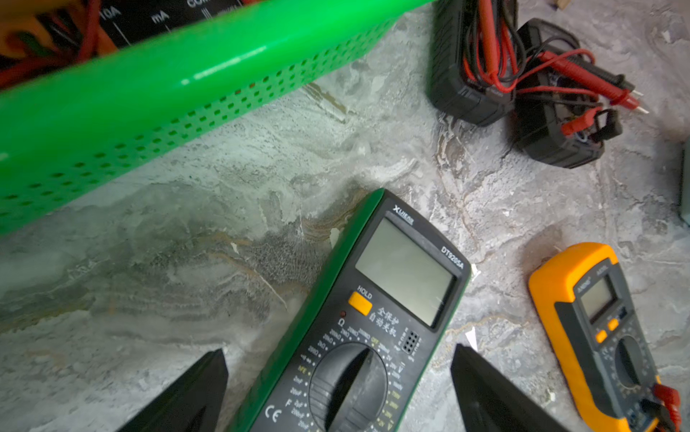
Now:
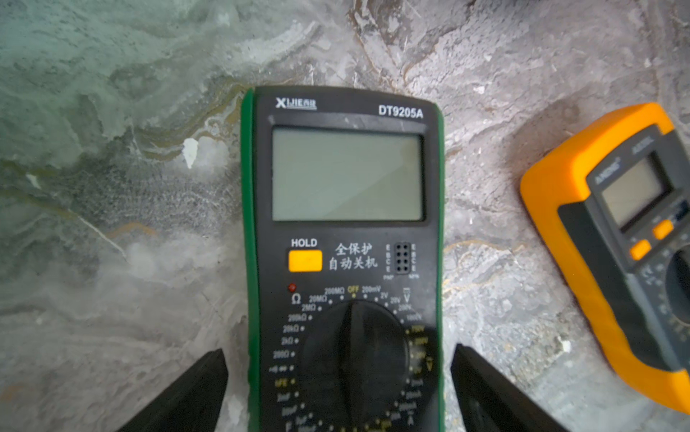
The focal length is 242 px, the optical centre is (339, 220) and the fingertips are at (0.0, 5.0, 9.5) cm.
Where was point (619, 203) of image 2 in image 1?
[589, 304]
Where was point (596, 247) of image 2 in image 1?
[576, 332]
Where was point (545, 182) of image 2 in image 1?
[547, 284]
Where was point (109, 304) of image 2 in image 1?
[272, 342]
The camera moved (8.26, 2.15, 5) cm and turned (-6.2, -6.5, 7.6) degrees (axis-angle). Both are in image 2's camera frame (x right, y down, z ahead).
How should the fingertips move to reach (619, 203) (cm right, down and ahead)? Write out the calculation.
In image 1: (589, 304)
Lens distortion: small, but non-square pixels can throw off triangulation
Depth by eye ≈ 11.3 cm
Right of the camera = (x - centre x) · depth / focal length = (619 - 339) · 11.3 / 242 = 13.1 cm
Down from the camera = (y - centre y) · depth / focal length = (203 - 220) · 11.3 / 242 = -0.8 cm
Offset = (right, down, depth) - fingertips = (13.1, -0.8, 11.3) - (0.0, 5.0, 9.5) = (13.1, -5.8, 1.8) cm
Would the fingertips close on that exact spot? no
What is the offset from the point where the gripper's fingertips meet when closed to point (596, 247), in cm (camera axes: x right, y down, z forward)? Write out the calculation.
In image 1: (576, 332)
Lens distortion: small
With the camera's turn undone = (576, 332) rotated by (6.2, 6.5, -7.6) degrees = (638, 278)
Disparity in x = 638 - 596 = 42 px
Pixels from centre = 638 - 339 = 299 px
Depth = (focal length · move right - pixels from centre · move ahead) / disparity = (242 · 8.26 - 299 · 5) / 42 = (1998.92 - 1495) / 42 = 503.92 / 42 = 12.0 cm
Right of the camera = (x - centre x) · depth / focal length = (596 - 339) · 12.0 / 242 = 12.7 cm
Down from the camera = (y - centre y) · depth / focal length = (247 - 220) · 12.0 / 242 = 1.3 cm
Offset = (right, down, depth) - fingertips = (12.7, 1.3, 12.0) - (0.0, 5.0, 9.5) = (12.7, -3.7, 2.5) cm
Would the fingertips close on that exact spot? no
